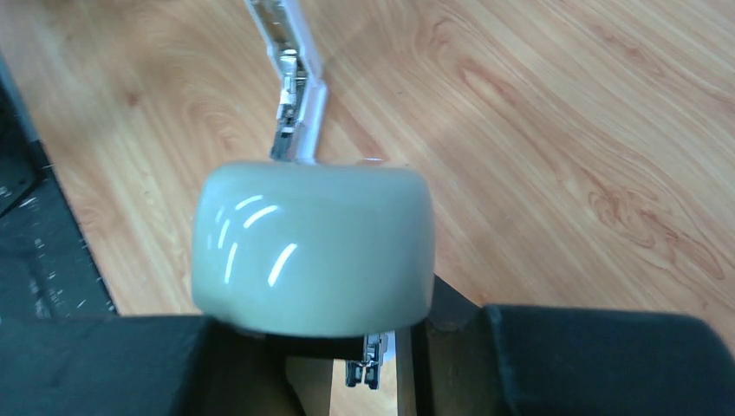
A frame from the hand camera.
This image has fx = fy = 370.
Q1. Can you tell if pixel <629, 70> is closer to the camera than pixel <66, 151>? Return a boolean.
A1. true

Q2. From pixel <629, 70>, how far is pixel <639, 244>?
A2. About 0.115 m, straight-line.

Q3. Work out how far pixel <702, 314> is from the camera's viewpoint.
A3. That's 0.214 m.

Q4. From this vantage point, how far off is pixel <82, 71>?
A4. 0.394 m.

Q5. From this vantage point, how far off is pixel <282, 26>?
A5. About 0.243 m.

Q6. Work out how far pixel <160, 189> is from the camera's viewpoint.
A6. The depth is 0.339 m.

